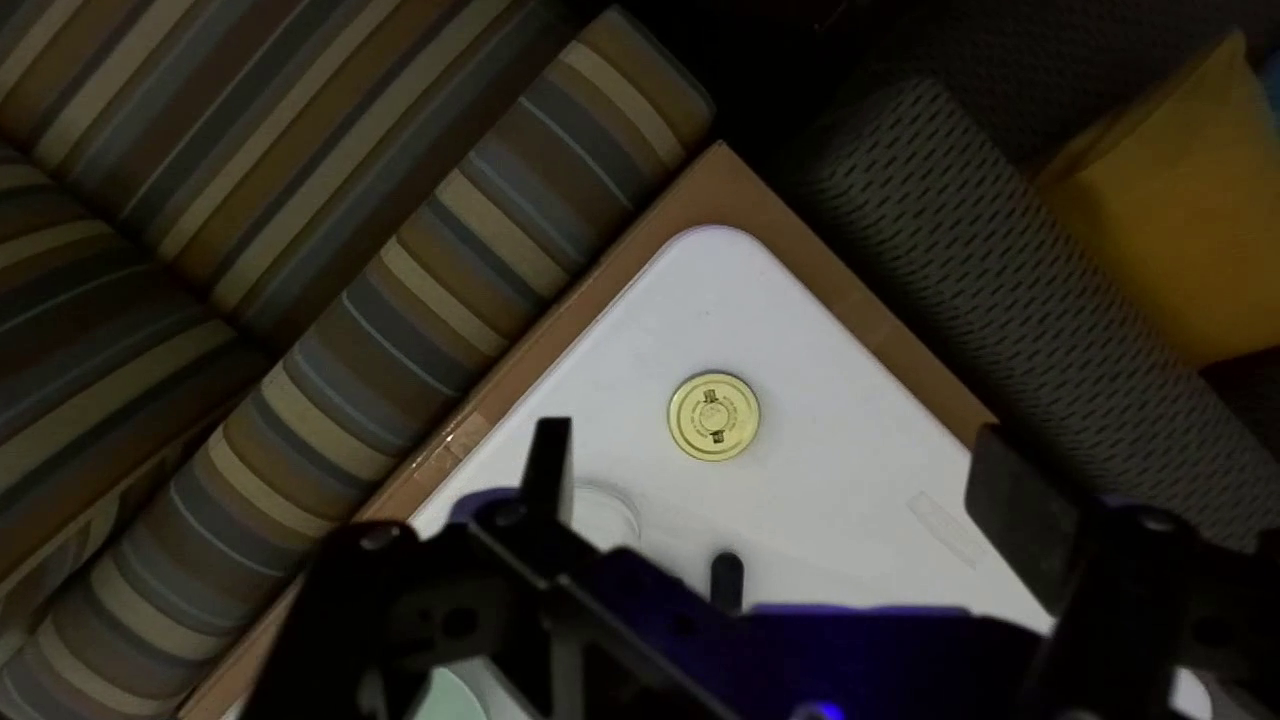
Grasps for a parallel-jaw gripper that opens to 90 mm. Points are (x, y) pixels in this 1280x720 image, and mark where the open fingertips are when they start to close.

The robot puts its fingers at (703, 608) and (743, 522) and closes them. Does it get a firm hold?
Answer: Yes

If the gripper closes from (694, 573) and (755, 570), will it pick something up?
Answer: Yes

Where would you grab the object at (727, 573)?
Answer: [[696, 571], [753, 571]]

